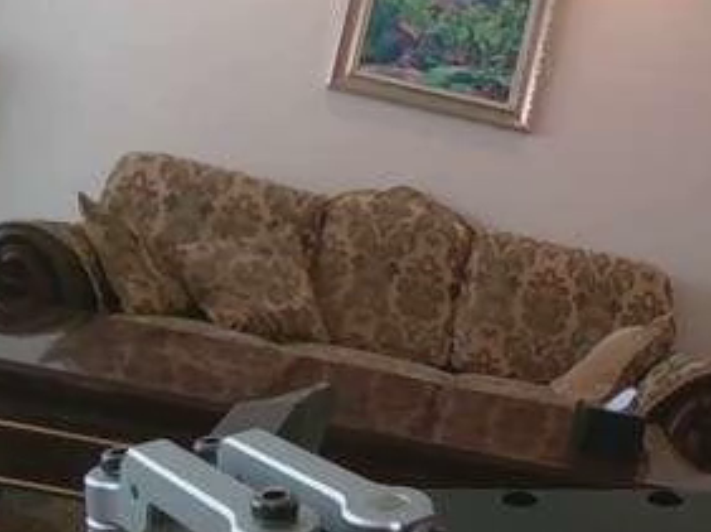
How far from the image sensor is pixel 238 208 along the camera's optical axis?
359.9 centimetres

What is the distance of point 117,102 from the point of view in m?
3.94

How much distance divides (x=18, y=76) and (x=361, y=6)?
132.5cm

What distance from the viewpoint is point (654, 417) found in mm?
2807

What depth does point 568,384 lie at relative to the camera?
3301 mm

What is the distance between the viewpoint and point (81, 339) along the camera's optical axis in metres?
2.19

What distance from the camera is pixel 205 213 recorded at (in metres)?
3.60

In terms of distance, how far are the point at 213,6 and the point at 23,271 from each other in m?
1.42

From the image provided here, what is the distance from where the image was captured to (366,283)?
3.58 m

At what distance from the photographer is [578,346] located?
3498 millimetres

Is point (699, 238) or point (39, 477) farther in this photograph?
point (699, 238)

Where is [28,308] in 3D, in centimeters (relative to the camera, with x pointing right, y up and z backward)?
(-75.7, -9.4, -249.9)

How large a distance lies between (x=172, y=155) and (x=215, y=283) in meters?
0.61

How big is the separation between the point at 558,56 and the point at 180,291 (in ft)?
5.66

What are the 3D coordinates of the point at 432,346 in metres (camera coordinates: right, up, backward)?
(0.279, -0.284, -3.551)

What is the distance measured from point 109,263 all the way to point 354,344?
2.879ft

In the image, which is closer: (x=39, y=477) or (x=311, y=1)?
(x=39, y=477)

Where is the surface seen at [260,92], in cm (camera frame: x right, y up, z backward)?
(-36.0, 68.2, -391.5)

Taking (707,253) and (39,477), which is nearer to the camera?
(39,477)

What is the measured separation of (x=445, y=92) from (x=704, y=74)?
1070 mm

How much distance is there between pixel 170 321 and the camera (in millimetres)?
3150
